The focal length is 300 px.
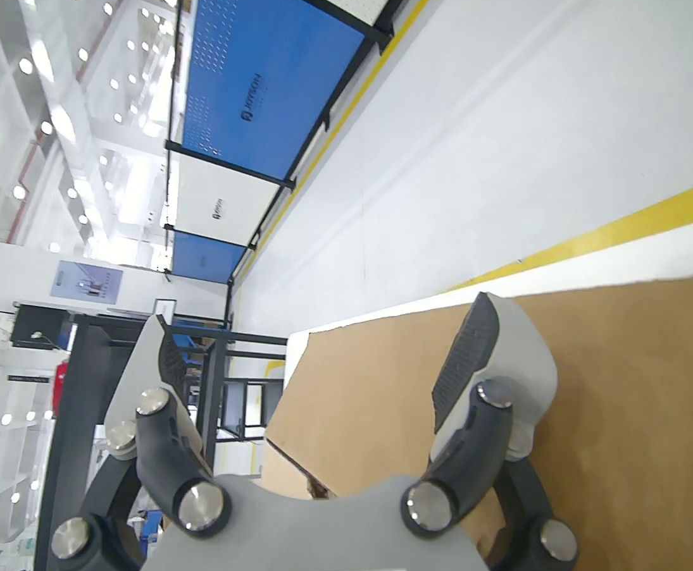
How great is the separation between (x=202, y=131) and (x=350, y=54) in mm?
1283

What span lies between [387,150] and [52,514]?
5.956ft

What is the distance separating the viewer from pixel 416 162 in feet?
4.784

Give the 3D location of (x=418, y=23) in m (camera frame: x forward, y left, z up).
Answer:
(1.575, -0.378, 1.374)

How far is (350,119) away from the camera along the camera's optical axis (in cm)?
206.0

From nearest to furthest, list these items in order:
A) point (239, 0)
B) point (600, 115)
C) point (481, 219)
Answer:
point (600, 115) < point (481, 219) < point (239, 0)

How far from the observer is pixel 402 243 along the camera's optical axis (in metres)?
1.453

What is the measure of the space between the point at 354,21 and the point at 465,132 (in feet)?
3.678

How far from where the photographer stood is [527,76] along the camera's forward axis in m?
1.010

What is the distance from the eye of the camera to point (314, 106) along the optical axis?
2.220 meters

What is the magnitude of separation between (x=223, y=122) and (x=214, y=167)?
435mm

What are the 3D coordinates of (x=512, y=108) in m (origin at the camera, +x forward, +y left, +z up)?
(1.051, -0.568, 0.600)

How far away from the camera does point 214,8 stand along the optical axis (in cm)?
158.2

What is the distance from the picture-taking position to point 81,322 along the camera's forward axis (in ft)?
2.262

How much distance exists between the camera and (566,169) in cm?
87.2

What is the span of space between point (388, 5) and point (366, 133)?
0.700 meters

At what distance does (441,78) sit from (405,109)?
0.237m

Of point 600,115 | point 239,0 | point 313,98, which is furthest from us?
point 313,98

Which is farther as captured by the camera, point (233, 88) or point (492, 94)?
point (233, 88)

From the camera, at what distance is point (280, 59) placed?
1885mm

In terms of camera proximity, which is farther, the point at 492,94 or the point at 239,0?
the point at 239,0

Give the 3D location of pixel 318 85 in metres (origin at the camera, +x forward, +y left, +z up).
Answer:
(2.069, 0.203, 1.360)
